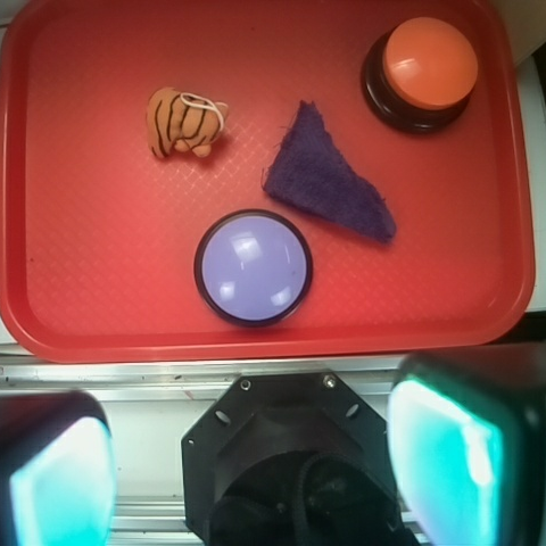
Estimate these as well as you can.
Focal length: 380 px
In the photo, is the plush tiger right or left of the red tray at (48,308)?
Right

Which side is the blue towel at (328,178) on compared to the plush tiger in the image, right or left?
Right

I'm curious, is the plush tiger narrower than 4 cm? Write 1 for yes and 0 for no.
0

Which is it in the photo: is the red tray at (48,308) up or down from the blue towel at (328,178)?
Down

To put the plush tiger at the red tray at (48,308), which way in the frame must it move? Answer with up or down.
Down

